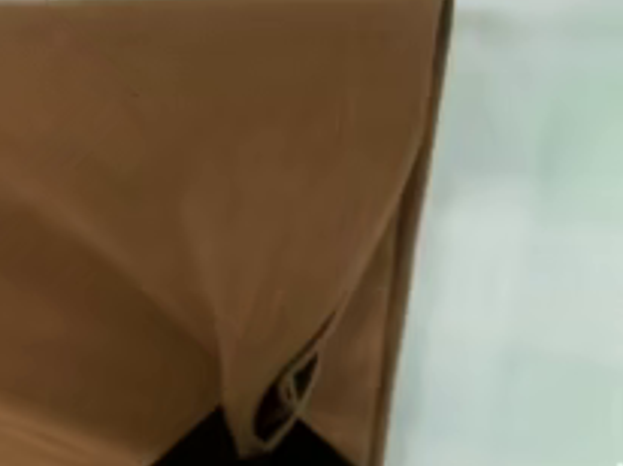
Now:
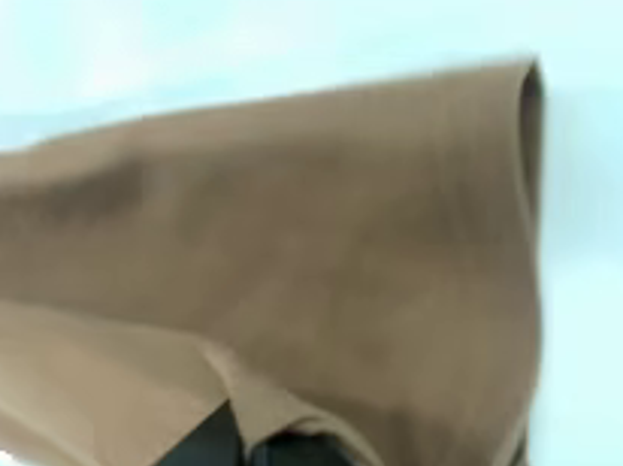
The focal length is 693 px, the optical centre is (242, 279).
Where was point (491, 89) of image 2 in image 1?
[385, 41]
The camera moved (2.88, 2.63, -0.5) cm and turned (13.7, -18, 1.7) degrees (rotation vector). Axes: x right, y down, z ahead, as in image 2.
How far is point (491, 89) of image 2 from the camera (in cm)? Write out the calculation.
Same point in image 1: (385, 41)
Lens distortion: small
With the camera's turn undone = (385, 41) rotated by (-13.7, 18, -1.7) degrees = (616, 192)
Disparity in x = 616 - 491 = 125 px
Pixels from centre = 616 - 242 = 374 px
Depth = (focal length * move right - pixels from centre * move ahead) / disparity = (693 * 2.88 - 374 * (-0.5)) / 125 = (1995.84 - (-187)) / 125 = 2182.84 / 125 = 17.5 cm
